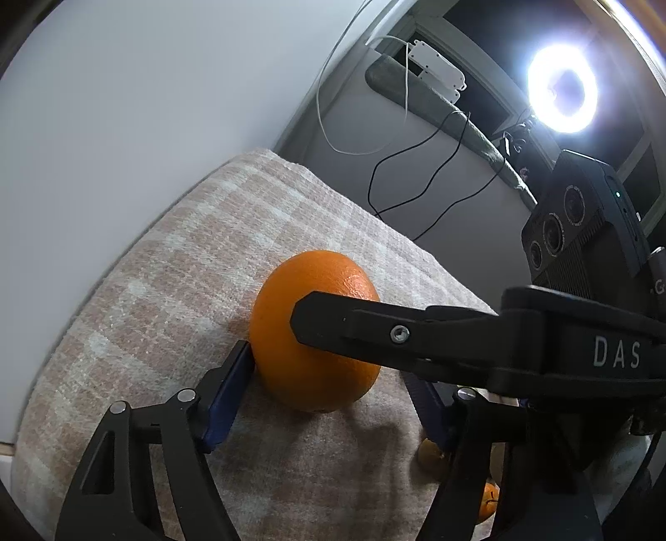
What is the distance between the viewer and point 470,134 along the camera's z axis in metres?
0.405

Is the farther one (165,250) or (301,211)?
(301,211)

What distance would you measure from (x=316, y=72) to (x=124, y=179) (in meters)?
0.335

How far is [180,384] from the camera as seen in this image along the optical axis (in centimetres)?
9.5

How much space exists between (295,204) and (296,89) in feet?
0.640

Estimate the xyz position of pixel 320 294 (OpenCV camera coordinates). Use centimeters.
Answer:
(-0.3, 0.6, 8.4)

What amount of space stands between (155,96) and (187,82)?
24 millimetres

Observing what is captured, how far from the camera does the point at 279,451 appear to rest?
9.9 centimetres

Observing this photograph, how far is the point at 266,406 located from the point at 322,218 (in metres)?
0.168

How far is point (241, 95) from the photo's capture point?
0.158 metres

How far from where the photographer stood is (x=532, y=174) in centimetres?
96.0

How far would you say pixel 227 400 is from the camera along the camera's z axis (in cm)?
7.9

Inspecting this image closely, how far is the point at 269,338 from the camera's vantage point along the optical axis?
97 millimetres

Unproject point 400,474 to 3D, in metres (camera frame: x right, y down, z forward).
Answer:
(0.045, 0.123, 0.120)

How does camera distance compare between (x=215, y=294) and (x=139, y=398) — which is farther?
(x=215, y=294)

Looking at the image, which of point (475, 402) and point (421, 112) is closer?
point (475, 402)

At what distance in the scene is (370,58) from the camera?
351mm

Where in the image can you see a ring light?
(562, 90)
